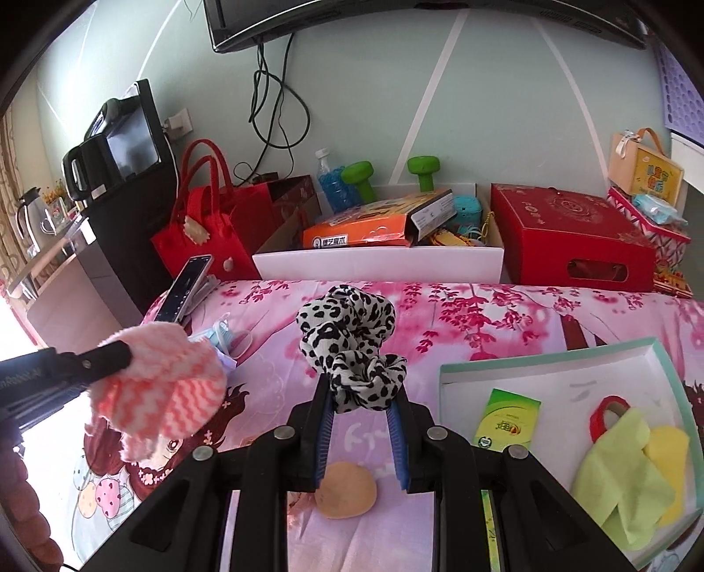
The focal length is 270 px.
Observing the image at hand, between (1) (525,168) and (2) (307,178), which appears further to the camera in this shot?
(2) (307,178)

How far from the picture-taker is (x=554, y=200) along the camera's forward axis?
16.57 inches

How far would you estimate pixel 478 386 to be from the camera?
0.235 metres

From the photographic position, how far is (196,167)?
471mm

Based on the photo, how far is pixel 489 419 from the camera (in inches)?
7.36

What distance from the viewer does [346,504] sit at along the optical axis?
0.551 feet

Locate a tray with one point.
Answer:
[666,379]

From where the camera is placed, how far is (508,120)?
1.385 feet

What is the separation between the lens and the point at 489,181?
53.6 centimetres

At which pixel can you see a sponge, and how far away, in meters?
(346,494), 0.173 meters

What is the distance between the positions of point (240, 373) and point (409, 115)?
604 millimetres

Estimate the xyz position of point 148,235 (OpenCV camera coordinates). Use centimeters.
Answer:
(-53.6, -19.4, 52.7)

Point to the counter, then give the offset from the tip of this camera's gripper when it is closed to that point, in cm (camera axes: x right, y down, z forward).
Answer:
(484,317), offset (15.1, -2.8, 16.8)

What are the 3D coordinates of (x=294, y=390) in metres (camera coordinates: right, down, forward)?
(-0.066, 0.085, 0.274)

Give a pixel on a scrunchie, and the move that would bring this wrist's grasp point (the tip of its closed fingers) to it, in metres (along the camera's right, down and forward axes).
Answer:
(346,339), offset (-0.006, -0.023, 0.002)

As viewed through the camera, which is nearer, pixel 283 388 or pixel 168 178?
pixel 283 388

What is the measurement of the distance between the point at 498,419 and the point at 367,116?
2.067 ft

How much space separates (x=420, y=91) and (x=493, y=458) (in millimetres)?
650

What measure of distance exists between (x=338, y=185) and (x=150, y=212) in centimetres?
50.0

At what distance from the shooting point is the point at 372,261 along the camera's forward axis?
15.69 inches

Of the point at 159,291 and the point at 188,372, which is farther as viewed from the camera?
the point at 159,291
